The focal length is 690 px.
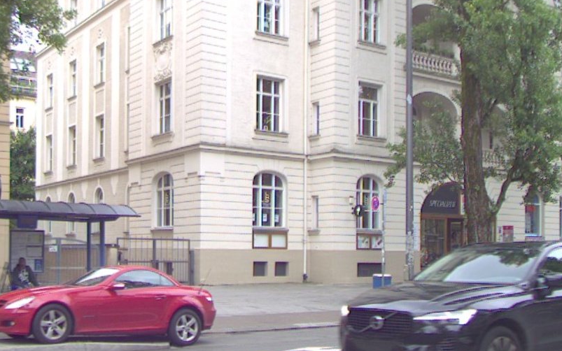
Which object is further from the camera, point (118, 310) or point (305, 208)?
point (305, 208)

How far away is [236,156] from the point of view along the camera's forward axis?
28767mm

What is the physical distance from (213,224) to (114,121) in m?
11.0

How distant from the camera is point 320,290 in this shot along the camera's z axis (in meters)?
23.5

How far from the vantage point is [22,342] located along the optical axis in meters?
9.47

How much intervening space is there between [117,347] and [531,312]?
230 inches

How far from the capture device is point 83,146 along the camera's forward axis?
3859 centimetres

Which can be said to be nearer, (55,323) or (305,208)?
(55,323)

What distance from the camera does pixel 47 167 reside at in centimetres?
4283

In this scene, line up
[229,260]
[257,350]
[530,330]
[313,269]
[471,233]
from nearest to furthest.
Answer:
[530,330], [257,350], [471,233], [229,260], [313,269]

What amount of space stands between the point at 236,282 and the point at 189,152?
5614mm

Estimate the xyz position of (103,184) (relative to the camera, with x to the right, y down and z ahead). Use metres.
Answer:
(-9.63, 0.42, 36.49)

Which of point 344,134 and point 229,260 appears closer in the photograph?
point 229,260

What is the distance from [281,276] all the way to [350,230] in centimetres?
366

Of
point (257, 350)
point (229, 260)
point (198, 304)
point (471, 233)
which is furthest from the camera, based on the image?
point (229, 260)

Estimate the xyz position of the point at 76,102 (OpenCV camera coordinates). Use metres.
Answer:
(-12.05, -4.24, 39.81)

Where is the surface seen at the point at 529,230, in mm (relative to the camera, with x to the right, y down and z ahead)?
(12866, 2879, 39126)

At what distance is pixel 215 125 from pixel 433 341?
68.2 ft

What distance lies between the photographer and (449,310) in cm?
789

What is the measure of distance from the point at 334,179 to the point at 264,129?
365 cm

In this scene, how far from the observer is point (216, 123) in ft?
92.4

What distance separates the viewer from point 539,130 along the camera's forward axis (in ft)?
87.0

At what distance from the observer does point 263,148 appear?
29.6 metres
